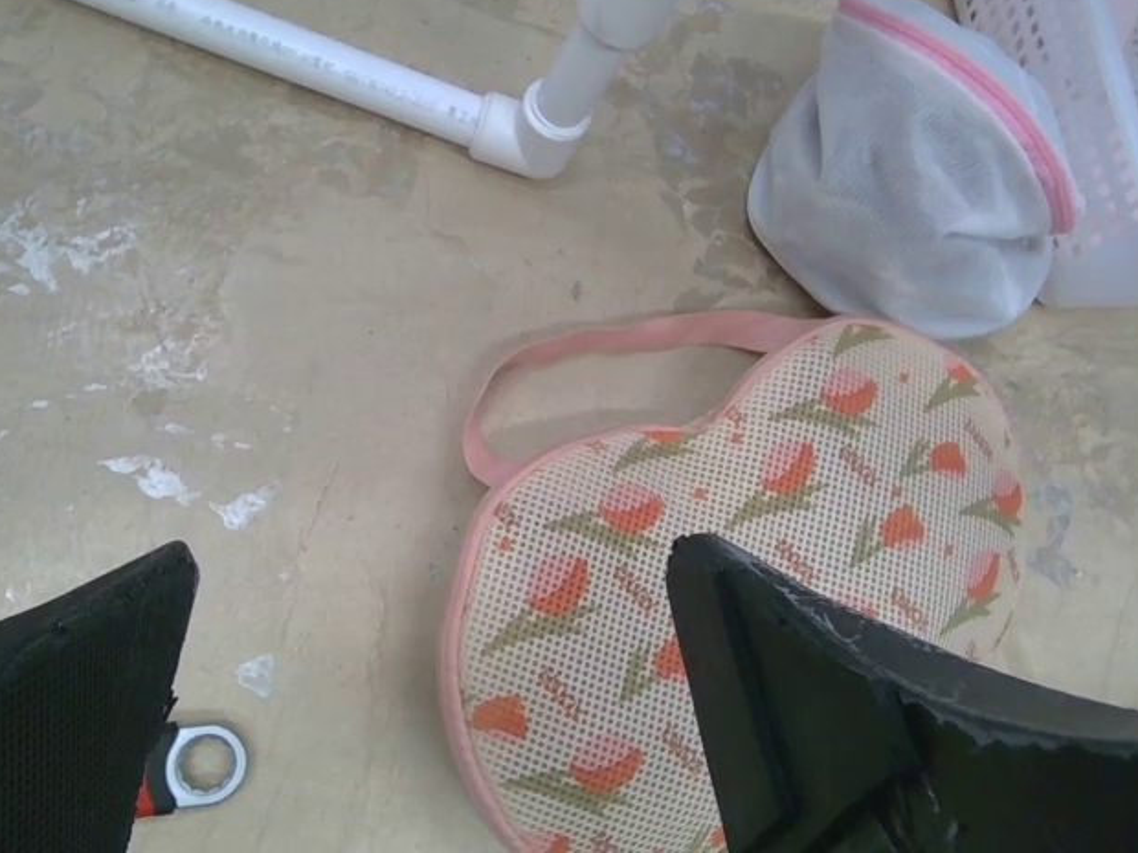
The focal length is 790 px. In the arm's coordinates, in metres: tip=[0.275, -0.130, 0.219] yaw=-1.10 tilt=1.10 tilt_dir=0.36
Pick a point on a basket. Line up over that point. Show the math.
Basket: at (1104, 72)
Where the gripper would land: (365, 597)
Error right in the image ≈ 0.330 m
Error up in the image ≈ 0.242 m
Image right, in the arm's axes = (cos(yaw), sin(yaw)) = (cos(-1.10), sin(-1.10)) = (0.454, -0.891)
Image up, in the arm's axes = (-sin(yaw), cos(yaw)) = (0.891, 0.454)
Move = error right × image right + error up × image up = 0.330 × (0.454, -0.891) + 0.242 × (0.891, 0.454) = (0.365, -0.184) m
Goal = tip + move = (0.275, -0.130) + (0.365, -0.184) = (0.640, -0.314) m
Distance to move = √(0.365² + (-0.184)²) = 0.409 m
Lined up before moving (within 0.02 m)? 0.409 ≥ 0.02, so no
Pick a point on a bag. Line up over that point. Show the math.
Bag: at (913, 197)
Where the gripper would land: (365, 597)
Error right in the image ≈ 0.217 m
Error up in the image ≈ 0.163 m
Image right, in the arm's axes = (cos(yaw), sin(yaw)) = (cos(-1.10), sin(-1.10)) = (0.454, -0.891)
Image up, in the arm's axes = (-sin(yaw), cos(yaw)) = (0.891, 0.454)
Move = error right × image right + error up × image up = 0.217 × (0.454, -0.891) + 0.163 × (0.891, 0.454) = (0.244, -0.119) m
Goal = tip + move = (0.275, -0.130) + (0.244, -0.119) = (0.519, -0.249) m
Distance to move = √(0.244² + (-0.119)²) = 0.271 m
Lined up before moving (within 0.02 m)? 0.271 ≥ 0.02, so no
